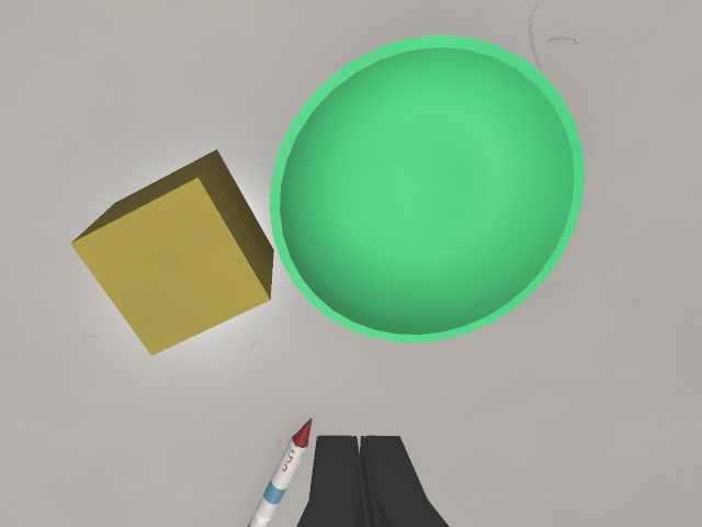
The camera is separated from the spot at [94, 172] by 16 centimetres.
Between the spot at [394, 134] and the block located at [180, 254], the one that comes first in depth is the block located at [180, 254].
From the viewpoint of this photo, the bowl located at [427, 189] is 17 centimetres away.
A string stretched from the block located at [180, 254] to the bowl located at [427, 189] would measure 8 centimetres.
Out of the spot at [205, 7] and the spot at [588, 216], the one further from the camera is the spot at [588, 216].
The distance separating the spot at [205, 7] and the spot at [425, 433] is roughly 17 centimetres.
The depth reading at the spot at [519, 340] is 21 centimetres.
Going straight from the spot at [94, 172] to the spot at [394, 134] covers 10 centimetres.
